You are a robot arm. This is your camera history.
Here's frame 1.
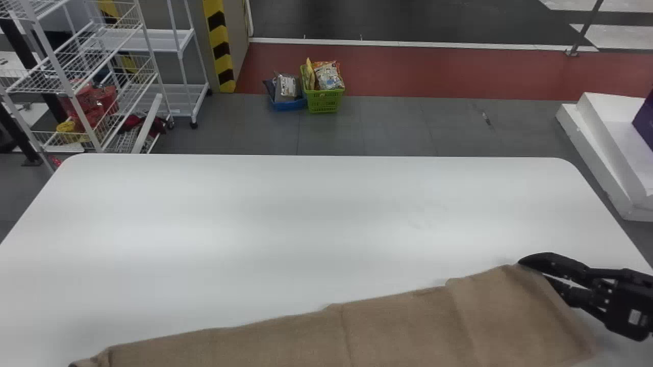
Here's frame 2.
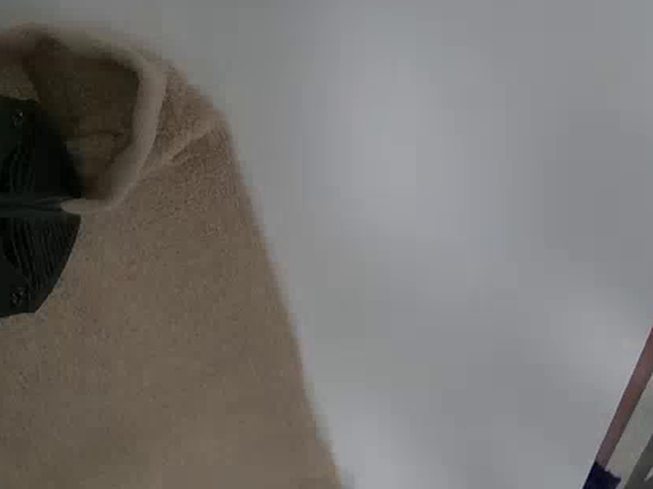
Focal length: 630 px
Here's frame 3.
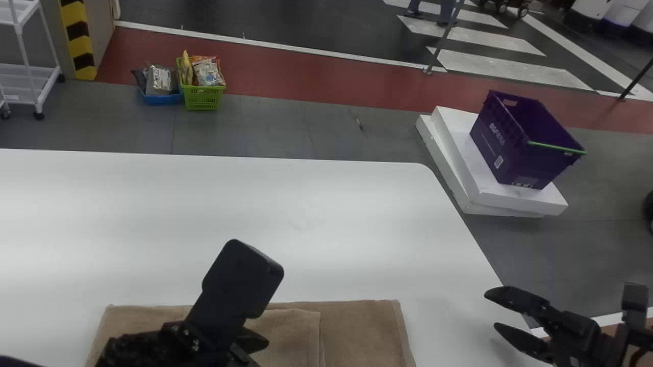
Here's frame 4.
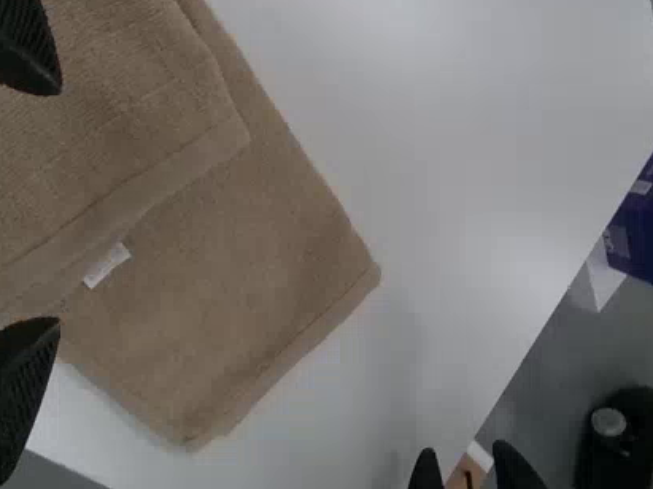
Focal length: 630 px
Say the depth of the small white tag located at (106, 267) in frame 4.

30.8 cm

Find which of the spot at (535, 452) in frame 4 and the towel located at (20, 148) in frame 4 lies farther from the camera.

the spot at (535, 452) in frame 4

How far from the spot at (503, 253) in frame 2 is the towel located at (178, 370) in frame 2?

22.4 cm

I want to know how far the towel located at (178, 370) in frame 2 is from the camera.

29.1 cm

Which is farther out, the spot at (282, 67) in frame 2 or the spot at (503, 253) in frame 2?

the spot at (503, 253) in frame 2

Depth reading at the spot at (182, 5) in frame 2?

20.1 cm

